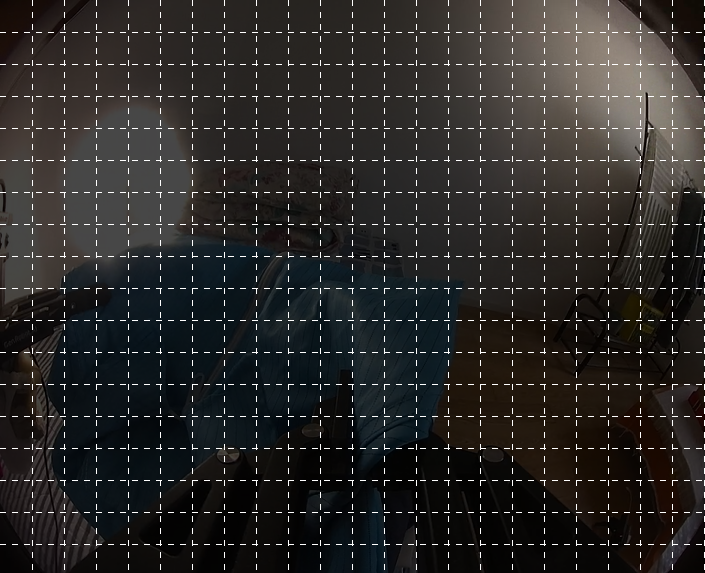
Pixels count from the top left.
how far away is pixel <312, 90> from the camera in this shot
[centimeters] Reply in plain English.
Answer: Pixel <312, 90> sits about 99.6 cm away.
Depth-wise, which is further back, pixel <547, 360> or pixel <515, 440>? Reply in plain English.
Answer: The farther one is pixel <547, 360>.
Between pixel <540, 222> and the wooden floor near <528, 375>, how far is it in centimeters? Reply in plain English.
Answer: That's roughly 83.9 cm.
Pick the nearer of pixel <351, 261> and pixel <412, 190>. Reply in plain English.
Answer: Looks like pixel <351, 261>.
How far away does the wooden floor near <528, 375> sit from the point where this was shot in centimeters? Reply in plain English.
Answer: About 108.5 cm from the camera.
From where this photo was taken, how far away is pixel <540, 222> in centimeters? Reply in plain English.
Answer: 120.0 cm from the camera.
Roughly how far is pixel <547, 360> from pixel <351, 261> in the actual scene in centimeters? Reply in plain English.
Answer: That's roughly 119.9 cm.
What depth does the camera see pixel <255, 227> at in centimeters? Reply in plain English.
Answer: 93.2 cm.
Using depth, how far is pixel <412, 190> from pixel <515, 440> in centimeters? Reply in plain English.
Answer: About 119.5 cm, straight-line.
